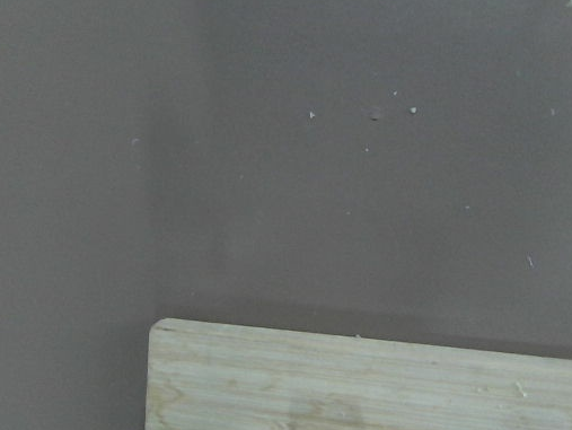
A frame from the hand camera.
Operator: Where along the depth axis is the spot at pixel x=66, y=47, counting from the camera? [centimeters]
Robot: 28.6
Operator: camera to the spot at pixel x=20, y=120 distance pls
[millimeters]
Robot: 293
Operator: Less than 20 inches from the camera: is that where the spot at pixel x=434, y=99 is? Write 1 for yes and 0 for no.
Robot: 1
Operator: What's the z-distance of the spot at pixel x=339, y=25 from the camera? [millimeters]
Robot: 262
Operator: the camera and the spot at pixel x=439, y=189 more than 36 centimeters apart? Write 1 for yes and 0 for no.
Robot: 0
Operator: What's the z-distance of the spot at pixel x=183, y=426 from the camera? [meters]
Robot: 0.271
